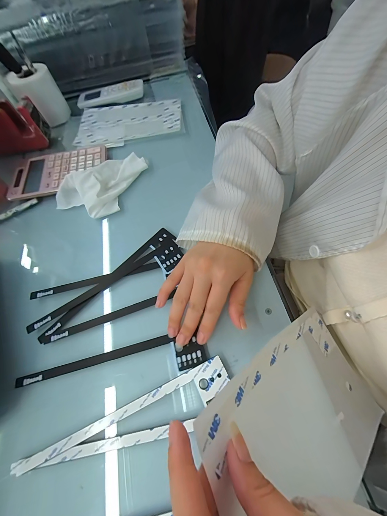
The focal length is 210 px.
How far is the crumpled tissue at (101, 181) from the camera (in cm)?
37.5
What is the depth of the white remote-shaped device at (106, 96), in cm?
50.9
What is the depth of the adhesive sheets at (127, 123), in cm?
47.2
